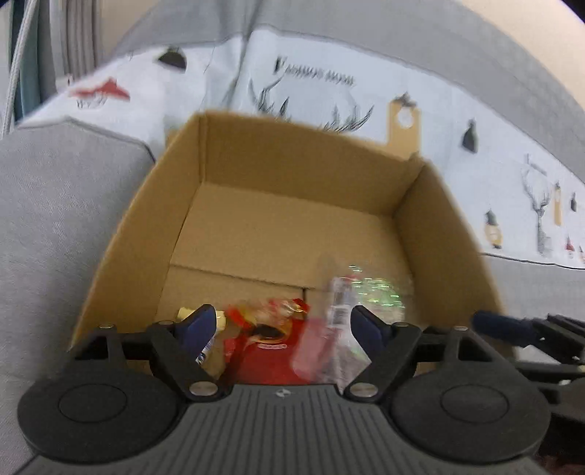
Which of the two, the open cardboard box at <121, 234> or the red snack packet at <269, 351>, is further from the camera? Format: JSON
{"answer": "red snack packet"}
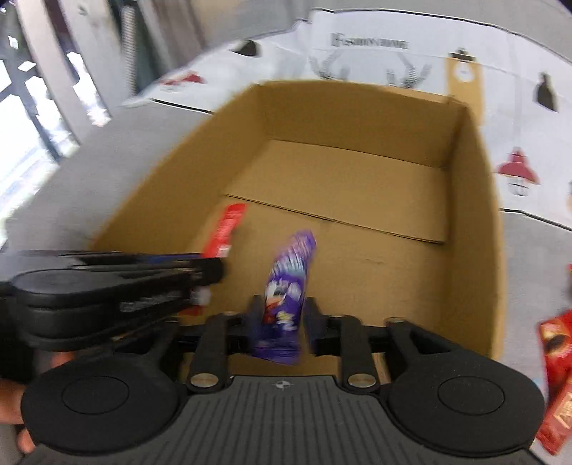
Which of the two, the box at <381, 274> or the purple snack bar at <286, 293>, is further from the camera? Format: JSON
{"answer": "box"}
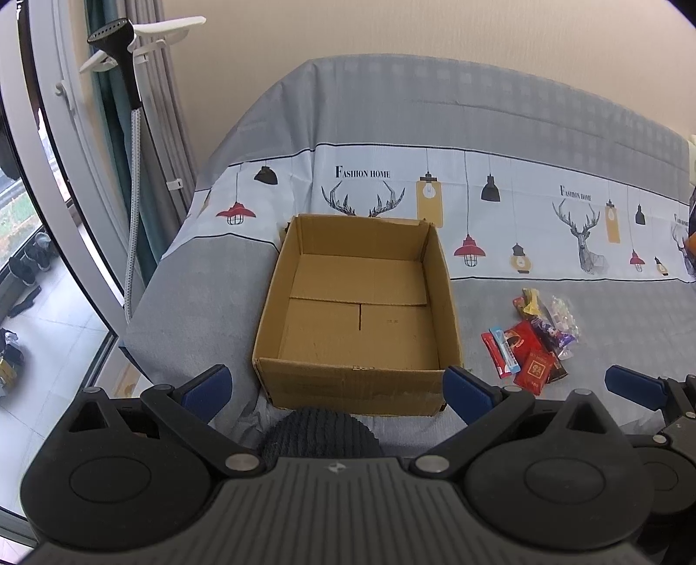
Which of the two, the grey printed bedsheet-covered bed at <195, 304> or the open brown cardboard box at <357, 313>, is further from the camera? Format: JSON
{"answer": "open brown cardboard box"}
